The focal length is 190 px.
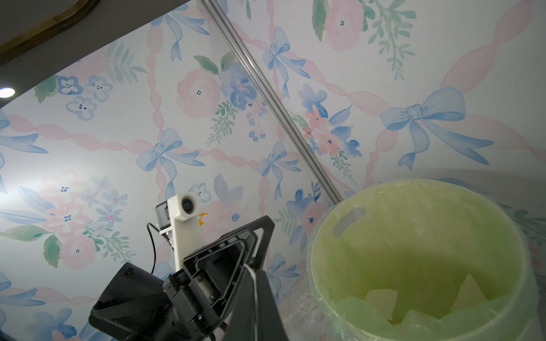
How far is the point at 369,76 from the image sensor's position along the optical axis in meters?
0.410

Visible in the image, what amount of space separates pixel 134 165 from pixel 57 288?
1.218 feet

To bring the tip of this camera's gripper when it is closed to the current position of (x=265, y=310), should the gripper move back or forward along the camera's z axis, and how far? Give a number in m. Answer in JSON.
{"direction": "back", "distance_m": 0.029}

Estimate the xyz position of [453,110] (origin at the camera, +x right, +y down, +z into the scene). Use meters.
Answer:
(0.337, -0.099, 0.334)

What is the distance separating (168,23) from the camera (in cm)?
59.1

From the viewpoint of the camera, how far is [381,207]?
398 mm

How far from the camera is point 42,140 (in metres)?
0.493

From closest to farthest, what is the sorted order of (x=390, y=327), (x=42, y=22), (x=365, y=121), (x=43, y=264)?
(x=390, y=327)
(x=365, y=121)
(x=43, y=264)
(x=42, y=22)

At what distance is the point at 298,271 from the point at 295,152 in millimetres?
465

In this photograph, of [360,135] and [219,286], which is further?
[360,135]

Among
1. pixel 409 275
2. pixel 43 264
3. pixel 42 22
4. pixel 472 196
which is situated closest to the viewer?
pixel 472 196

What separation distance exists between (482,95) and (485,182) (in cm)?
16.8

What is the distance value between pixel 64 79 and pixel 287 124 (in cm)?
65.9

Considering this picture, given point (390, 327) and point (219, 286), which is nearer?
point (219, 286)

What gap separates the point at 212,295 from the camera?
0.183 m

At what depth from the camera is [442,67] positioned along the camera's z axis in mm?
310

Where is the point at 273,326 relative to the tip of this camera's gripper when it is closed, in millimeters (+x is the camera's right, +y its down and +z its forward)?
(3, -5, -35)

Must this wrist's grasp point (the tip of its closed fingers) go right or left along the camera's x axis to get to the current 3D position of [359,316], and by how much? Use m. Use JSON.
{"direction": "right", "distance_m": 0.124}

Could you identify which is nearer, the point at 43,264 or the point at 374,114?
the point at 374,114

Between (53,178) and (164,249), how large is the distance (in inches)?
13.41

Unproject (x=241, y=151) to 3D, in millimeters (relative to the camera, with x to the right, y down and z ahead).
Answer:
(-71, -64, 689)

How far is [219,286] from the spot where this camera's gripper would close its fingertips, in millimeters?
113

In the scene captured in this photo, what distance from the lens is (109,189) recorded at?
1.803 ft

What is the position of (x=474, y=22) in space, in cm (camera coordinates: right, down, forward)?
(28.8, -18.6, 25.8)

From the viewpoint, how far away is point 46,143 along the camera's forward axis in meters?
0.496

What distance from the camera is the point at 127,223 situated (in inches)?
22.46

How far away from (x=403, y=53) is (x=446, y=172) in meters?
0.252
